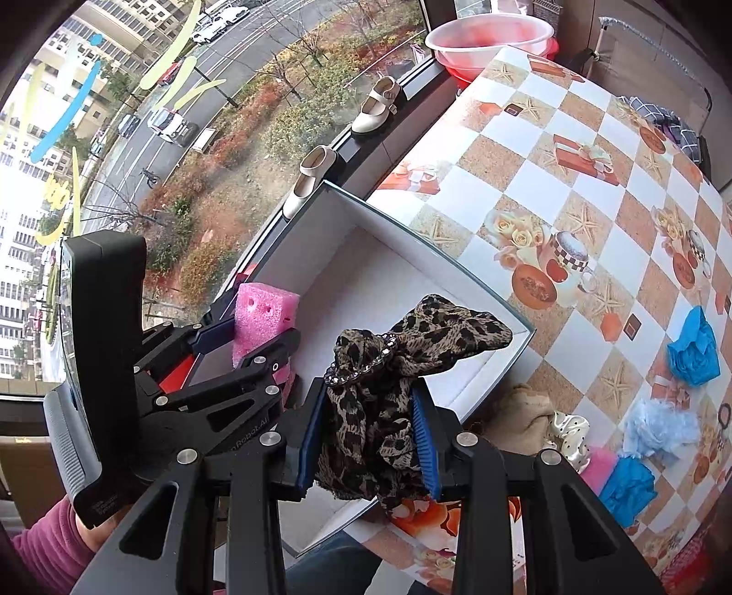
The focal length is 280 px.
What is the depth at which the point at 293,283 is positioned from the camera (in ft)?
0.946

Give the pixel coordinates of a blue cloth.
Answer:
(693,348)

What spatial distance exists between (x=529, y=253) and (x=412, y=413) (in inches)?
9.30

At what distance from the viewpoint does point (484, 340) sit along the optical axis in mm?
103

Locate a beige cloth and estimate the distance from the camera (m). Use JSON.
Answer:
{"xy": [526, 412], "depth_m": 0.195}

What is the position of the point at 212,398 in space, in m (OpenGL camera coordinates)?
(-0.080, -0.044, -0.123)

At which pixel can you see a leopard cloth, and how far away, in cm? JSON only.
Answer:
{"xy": [403, 357], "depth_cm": 10.7}

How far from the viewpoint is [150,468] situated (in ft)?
0.240

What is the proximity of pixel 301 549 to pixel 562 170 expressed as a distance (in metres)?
0.492

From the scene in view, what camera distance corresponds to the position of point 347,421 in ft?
0.319

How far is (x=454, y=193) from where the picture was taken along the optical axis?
0.932 feet

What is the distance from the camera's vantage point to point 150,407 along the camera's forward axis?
0.324ft

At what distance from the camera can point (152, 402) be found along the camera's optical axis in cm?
10.2

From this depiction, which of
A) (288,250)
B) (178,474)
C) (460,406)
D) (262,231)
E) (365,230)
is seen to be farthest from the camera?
(262,231)

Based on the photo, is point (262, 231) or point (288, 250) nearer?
point (288, 250)

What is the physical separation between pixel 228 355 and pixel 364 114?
2.588ft

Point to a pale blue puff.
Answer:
[659,426]

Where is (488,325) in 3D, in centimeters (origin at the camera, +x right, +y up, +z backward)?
(4.9, -0.5, -10.9)

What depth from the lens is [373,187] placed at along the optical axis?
3.036 feet

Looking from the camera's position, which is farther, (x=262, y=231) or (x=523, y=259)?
(x=262, y=231)

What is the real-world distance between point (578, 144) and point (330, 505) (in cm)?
54.3
